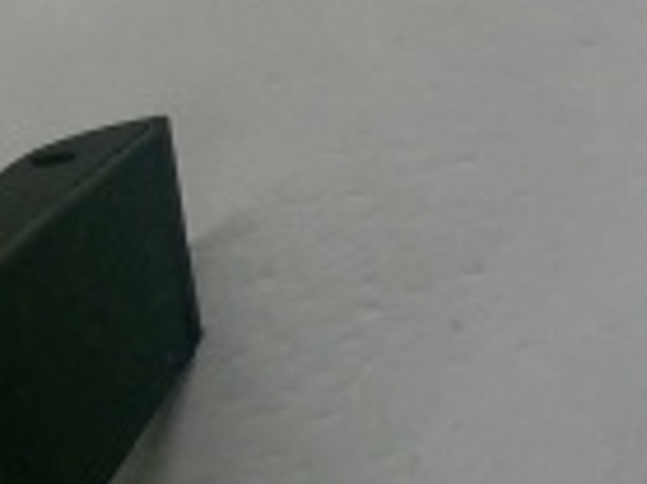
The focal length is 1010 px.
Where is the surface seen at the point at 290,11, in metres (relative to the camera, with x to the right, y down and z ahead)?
(-0.003, -0.026, 0.117)

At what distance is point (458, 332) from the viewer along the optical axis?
0.324ft

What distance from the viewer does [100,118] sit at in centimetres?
11.6

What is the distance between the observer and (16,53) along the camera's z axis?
12.1 cm

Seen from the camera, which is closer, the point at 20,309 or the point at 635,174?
the point at 20,309

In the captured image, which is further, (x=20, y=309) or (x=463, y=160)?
(x=463, y=160)

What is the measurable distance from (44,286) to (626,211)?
0.054 meters

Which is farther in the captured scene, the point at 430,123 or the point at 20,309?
the point at 430,123

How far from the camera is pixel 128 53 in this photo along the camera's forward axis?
0.119m

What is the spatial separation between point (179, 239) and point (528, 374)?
0.111ft

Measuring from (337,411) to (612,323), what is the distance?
27 millimetres

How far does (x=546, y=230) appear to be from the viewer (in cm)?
10.1

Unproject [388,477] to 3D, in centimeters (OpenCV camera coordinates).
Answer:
(0.6, 2.1, 9.5)

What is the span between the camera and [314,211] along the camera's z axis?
4.21 inches

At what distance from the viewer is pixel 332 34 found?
11.5cm

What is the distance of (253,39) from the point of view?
0.116 m

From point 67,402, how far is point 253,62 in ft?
0.156

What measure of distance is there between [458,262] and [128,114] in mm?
40

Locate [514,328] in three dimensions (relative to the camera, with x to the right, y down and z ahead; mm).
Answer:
(19, 8, 98)

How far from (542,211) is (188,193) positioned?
1.44 inches

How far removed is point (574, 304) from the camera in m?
0.097
